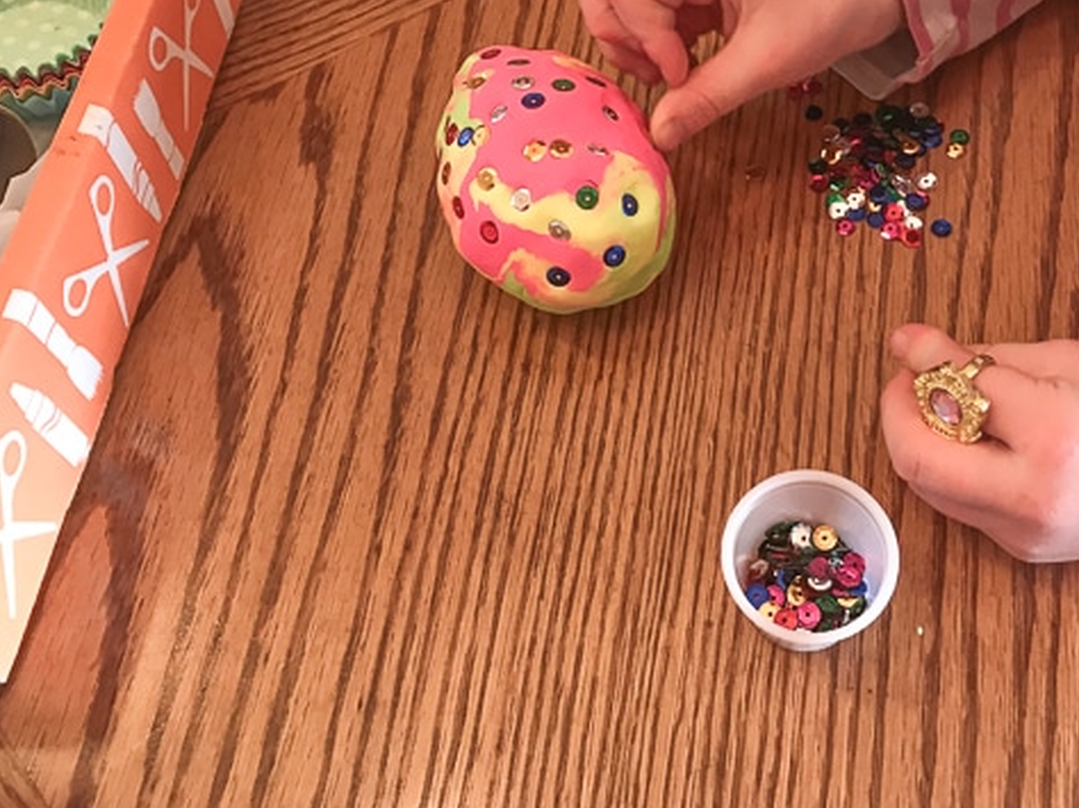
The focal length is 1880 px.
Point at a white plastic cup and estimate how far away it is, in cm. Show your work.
Location: (811, 510)
Edge pixels: (729, 515), (895, 574)
Apparent size = sqrt((895 - 729)**2 + (574 - 515)**2) = 176 px
Actual size ~ 4.5 cm
Distance from the camera = focal length * actual size / apparent size = 1880 * 4.5 / 176 = 48.1 cm
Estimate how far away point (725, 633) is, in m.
0.468
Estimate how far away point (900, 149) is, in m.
0.539
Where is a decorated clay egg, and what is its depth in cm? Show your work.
Location: (552, 180)
Edge pixels: (474, 55), (627, 297)
Apparent size = sqrt((627 - 474)**2 + (297 - 55)**2) = 286 px
Actual size ~ 7.4 cm
Distance from the camera = focal length * actual size / apparent size = 1880 * 7.4 / 286 = 48.6 cm
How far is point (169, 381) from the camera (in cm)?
50.2
